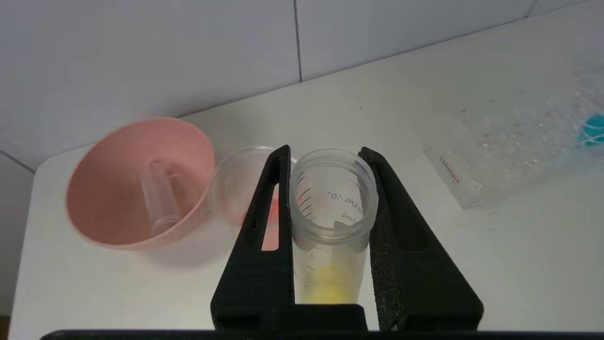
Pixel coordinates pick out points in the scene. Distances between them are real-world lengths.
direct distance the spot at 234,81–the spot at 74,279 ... 12.1 inches.
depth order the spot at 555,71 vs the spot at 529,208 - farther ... The spot at 555,71.
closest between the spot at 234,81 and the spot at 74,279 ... The spot at 74,279.
